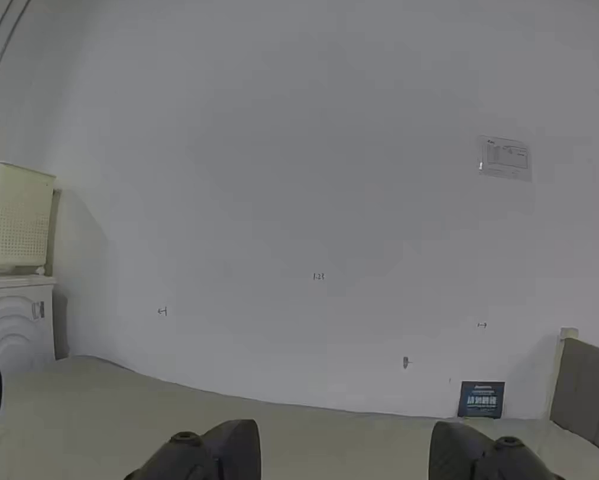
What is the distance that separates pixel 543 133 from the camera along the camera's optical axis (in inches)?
41.84

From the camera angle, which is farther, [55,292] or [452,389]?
[55,292]

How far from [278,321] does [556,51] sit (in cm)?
169.0

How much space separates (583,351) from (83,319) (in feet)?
6.79

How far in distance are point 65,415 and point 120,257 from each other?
768 millimetres

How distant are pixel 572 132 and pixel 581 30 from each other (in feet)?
2.13

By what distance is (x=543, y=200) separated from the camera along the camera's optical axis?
1.04 m

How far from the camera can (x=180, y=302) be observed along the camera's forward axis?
4.247 feet

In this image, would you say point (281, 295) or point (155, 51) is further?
point (155, 51)

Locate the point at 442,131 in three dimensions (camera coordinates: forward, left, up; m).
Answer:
(1.151, -0.522, 0.422)

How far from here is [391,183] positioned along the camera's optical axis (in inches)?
46.12

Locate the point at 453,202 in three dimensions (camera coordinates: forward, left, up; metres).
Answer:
(1.118, -0.545, 0.144)

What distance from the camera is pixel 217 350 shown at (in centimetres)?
123.7

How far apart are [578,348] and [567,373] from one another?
0.10 m

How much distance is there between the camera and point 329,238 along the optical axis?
1196 mm

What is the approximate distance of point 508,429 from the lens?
0.83 meters

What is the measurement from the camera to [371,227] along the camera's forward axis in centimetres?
117.0

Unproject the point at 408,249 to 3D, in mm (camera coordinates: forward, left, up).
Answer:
(1135, -379, -29)

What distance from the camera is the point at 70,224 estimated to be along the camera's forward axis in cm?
148.4

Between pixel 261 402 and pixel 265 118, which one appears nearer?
pixel 261 402

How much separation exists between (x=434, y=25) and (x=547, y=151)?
718 mm
